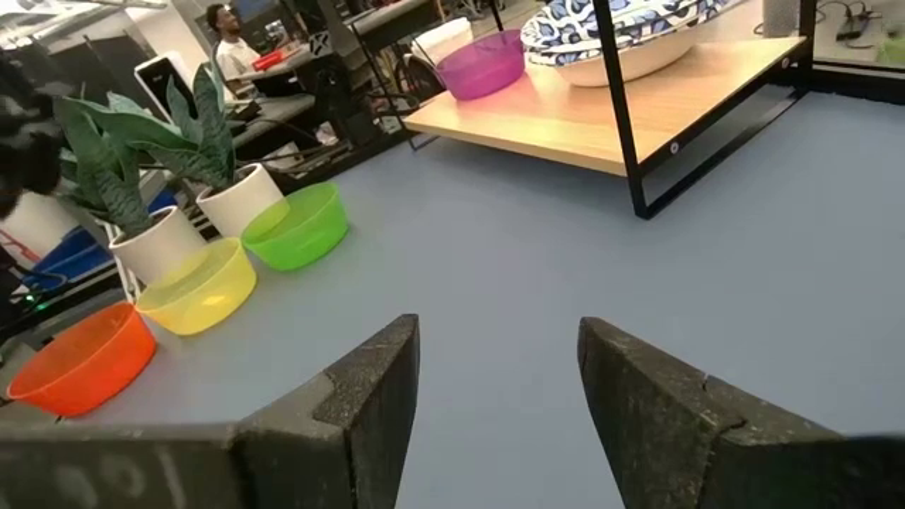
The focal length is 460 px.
Q: Is the right half of the image free of the yellow bowl at [195, 296]?
(a) no
(b) yes
A: b
Q: Would someone who claims the green bowl at [297, 231] lies right of the image centre be mistaken?
(a) yes
(b) no
A: a
Q: Which side of the frame should the arm head for if it wants to touch the green bowl at [297, 231]: right or left?
(a) left
(b) right
A: a
